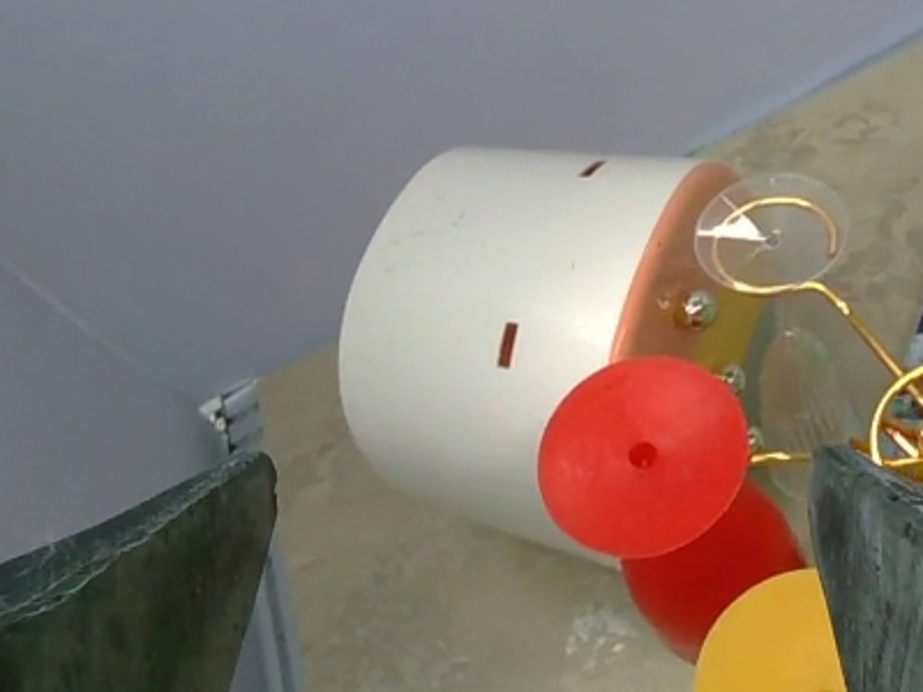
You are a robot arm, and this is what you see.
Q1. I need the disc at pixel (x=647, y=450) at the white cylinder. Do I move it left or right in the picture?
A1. left

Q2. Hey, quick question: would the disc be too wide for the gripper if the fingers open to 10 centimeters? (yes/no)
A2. no

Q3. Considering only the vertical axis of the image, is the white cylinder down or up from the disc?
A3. up

